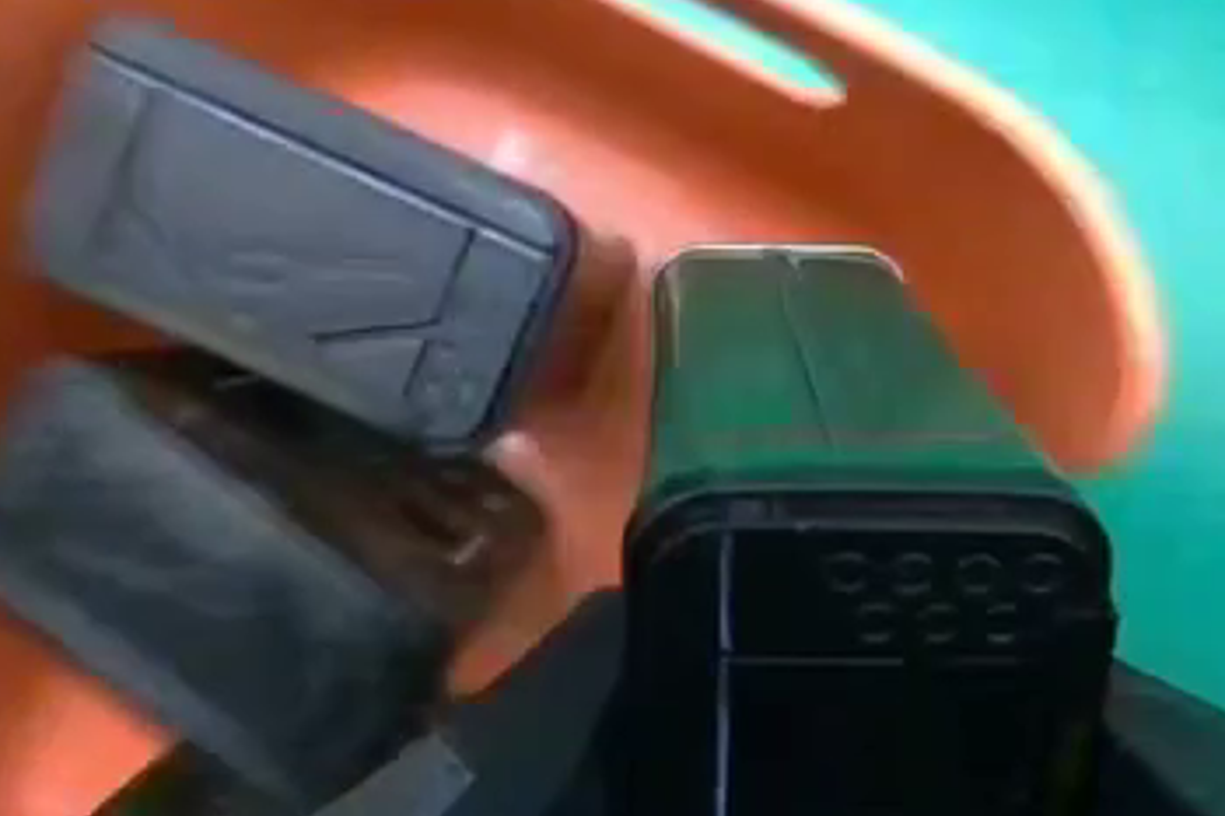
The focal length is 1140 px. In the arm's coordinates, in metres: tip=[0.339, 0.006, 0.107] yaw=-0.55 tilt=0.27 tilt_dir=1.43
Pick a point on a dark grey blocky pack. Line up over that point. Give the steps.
Dark grey blocky pack: pixel (852, 474)
Spot straight below the gripper: (796, 636)
Offset right in the picture ≈ 0.003 m
Offset up in the picture ≈ 0.020 m
Picture right, in the arm's axes = (cos(yaw), sin(yaw)) = (cos(-0.55), sin(-0.55)) = (0.853, -0.523)
Picture up, in the arm's axes = (-sin(yaw), cos(yaw)) = (0.523, 0.853)
Move = offset right * picture right + offset up * picture up = 0.003 * (0.853, -0.523) + 0.020 * (0.523, 0.853) = (0.013, 0.015) m
Goal = tip + move = (0.339, 0.006) + (0.013, 0.015) = (0.352, 0.021) m
Length of the move = sqrt(0.013^2 + 0.015^2) = 0.01985 m
Already lined up (within 0.02 m)? 0.01985 < 0.02, so yes
